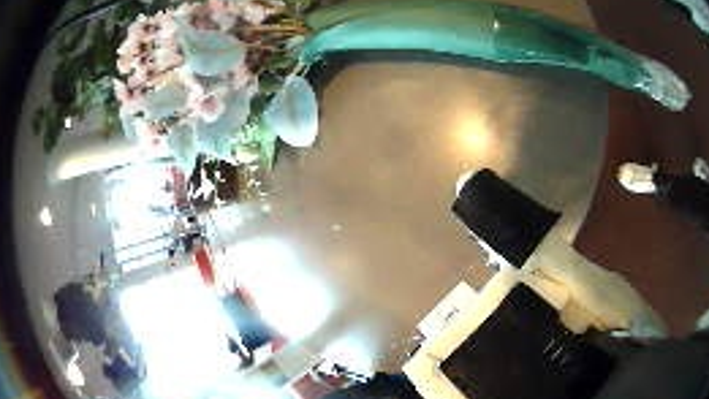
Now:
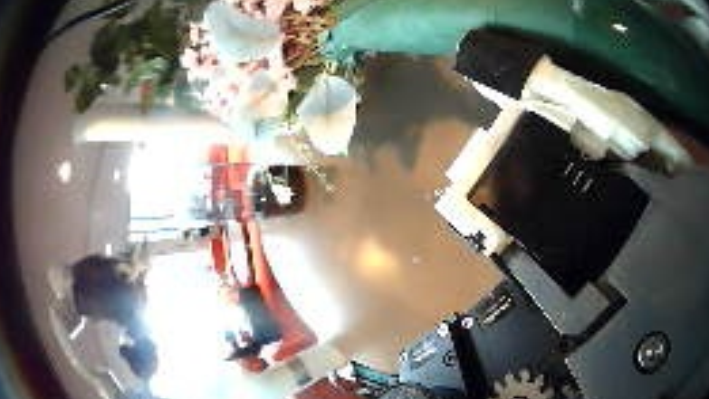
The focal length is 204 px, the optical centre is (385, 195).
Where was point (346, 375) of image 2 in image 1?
[327, 371]
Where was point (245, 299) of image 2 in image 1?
[231, 306]
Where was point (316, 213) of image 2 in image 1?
[247, 196]
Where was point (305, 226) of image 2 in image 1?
[243, 214]
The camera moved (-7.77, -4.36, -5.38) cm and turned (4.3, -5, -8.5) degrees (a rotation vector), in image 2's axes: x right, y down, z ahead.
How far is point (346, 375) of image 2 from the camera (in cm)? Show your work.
Same point in image 1: (327, 371)
Lens distortion: too large to triangulate
Estimated depth ≈ 46.8 cm
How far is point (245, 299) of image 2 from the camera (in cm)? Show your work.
Same point in image 1: (231, 306)
Lens distortion: too large to triangulate
Estimated depth ≈ 96.3 cm
